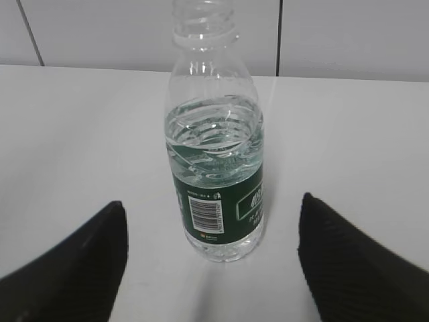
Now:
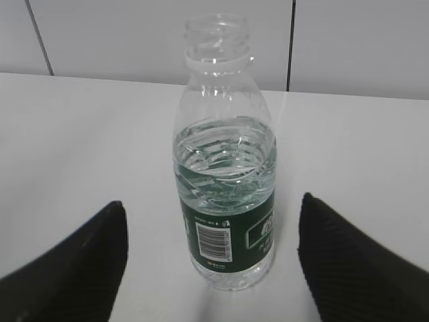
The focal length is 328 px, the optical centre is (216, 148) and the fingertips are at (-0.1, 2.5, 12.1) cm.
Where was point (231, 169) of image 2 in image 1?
[221, 144]
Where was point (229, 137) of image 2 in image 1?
[219, 115]
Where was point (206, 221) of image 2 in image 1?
[198, 194]
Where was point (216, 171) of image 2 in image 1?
[207, 146]
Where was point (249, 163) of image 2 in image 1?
[237, 138]
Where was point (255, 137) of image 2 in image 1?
[244, 114]
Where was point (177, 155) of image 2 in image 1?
[169, 133]
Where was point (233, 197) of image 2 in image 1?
[223, 171]
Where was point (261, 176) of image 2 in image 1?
[248, 150]
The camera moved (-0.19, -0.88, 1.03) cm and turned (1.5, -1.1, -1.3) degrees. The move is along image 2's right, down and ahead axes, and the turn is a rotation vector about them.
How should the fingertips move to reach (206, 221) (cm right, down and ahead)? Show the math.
Same point in image 1: (198, 194)
Lens distortion: small
With the camera's turn undone = (198, 194) rotated by (-1.5, 1.1, 1.3) degrees = (203, 202)
Disparity in y = 202 − 221 = -19 px
Pixels from centre = 202 − 148 = 54 px
Depth = (focal length × move down − pixels from centre × move ahead) ÷ disparity = (328 × (-0.88) − 54 × 1.03) ÷ (-19) = (-288.64 − 55.62) ÷ (-19) = -344.26 ÷ (-19) = 18.1 cm
Right of the camera = (x − centre x) × depth ÷ focal length = (206 − 216) × 18.1 ÷ 328 = -0.6 cm
Down from the camera = (y − centre y) × depth ÷ focal length = (221 − 148) × 18.1 ÷ 328 = 4.0 cm
From the fingertips = (right, down, depth) − fingertips = (-0.6, 4.0, 18.1) − (-0.1, 2.5, 12.1) = (-0.5, 1.5, 6.0) cm
Between the fingers? no
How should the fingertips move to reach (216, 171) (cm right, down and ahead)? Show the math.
Same point in image 1: (207, 146)
Lens distortion: small
With the camera's turn undone = (207, 146) rotated by (-1.5, 1.1, 1.3) degrees = (213, 154)
Disparity in y = 154 − 171 = -17 px
Pixels from centre = 154 − 148 = 6 px
Depth = (focal length × move down − pixels from centre × move ahead) ÷ disparity = (328 × (-0.88) − 6 × 1.03) ÷ (-17) = (-288.64 − 6.18) ÷ (-17) = -294.82 ÷ (-17) = 17.3 cm
Right of the camera = (x − centre x) × depth ÷ focal length = (216 − 216) × 17.3 ÷ 328 = 0.0 cm
Down from the camera = (y − centre y) × depth ÷ focal length = (171 − 148) × 17.3 ÷ 328 = 1.2 cm
From the fingertips = (right, down, depth) − fingertips = (0.0, 1.2, 17.3) − (-0.1, 2.5, 12.1) = (0.1, -1.3, 5.2) cm
Between the fingers? no
